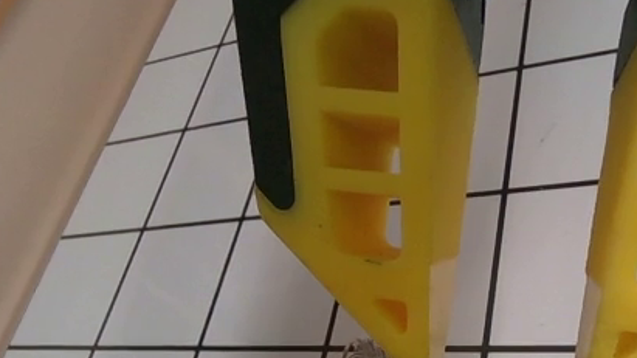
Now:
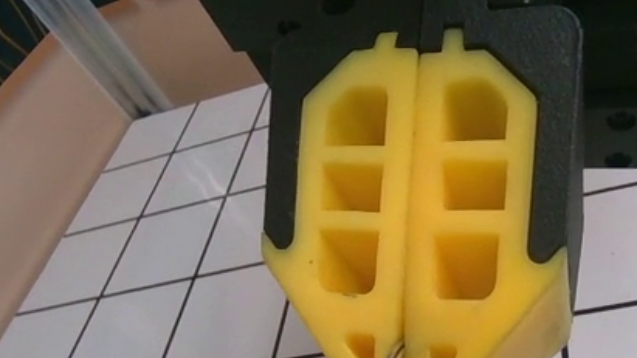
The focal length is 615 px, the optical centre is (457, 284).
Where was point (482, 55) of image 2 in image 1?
moved
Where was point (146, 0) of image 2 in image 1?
out of view
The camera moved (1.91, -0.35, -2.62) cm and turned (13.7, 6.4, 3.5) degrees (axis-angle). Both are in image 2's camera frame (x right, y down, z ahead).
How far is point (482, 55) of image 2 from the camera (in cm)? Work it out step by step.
In image 1: it moved, so can't triangulate
Depth by eye ≈ 9.7 cm
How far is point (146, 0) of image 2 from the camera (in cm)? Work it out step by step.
In image 1: out of view, so can't triangulate
Depth by eye ≈ 71.4 cm
